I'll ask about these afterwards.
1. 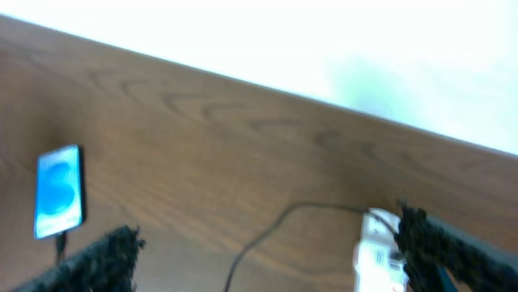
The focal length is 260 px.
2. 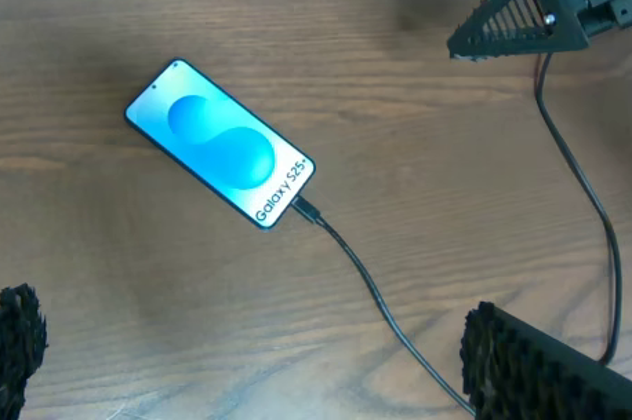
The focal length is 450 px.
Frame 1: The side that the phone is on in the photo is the left.
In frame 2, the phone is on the left.
